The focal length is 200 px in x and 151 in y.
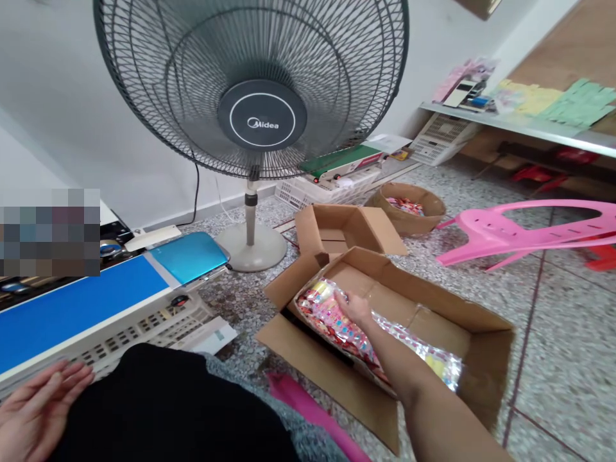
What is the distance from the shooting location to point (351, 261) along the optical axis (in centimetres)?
73.7

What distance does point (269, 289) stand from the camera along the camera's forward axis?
0.571 metres

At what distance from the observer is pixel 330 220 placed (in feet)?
3.667

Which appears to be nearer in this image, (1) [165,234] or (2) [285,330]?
(1) [165,234]

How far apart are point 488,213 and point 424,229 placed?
375 millimetres

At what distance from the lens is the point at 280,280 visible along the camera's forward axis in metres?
0.594

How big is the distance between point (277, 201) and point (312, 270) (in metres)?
0.839

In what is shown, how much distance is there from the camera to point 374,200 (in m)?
1.279

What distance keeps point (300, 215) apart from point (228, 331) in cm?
69.8

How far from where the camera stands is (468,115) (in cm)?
180.5

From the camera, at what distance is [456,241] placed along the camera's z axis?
1474 millimetres

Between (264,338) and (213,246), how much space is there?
326 millimetres

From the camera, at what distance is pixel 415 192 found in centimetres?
140.7

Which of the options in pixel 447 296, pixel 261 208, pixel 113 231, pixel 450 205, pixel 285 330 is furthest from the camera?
pixel 450 205

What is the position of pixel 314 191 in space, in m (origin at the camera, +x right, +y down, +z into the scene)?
(0.029, -0.294, 1.126)

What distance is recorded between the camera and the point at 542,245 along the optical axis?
117.3cm

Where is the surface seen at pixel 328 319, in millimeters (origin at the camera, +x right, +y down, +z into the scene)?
(50, 307, 544)

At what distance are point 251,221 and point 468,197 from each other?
2.076m

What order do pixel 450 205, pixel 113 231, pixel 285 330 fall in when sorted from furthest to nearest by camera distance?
pixel 450 205 → pixel 285 330 → pixel 113 231

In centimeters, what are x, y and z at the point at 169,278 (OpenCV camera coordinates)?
(-30.4, 13.9, 41.1)

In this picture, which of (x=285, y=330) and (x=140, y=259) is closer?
(x=140, y=259)

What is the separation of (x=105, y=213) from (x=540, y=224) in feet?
9.494
